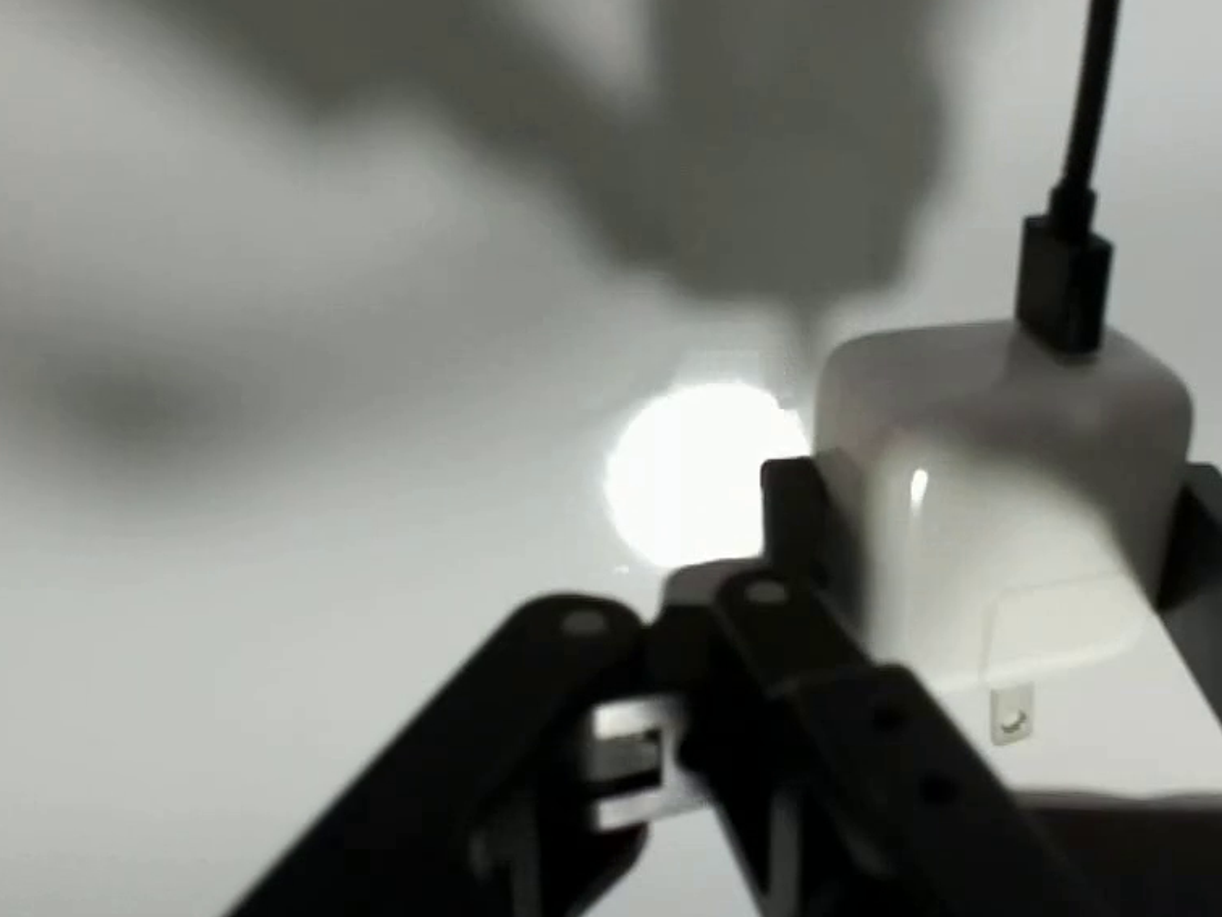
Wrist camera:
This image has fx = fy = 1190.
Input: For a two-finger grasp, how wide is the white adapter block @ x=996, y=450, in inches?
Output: About 1.8 in across.
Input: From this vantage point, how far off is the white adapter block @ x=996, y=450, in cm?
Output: The white adapter block @ x=996, y=450 sits about 14.6 cm away.
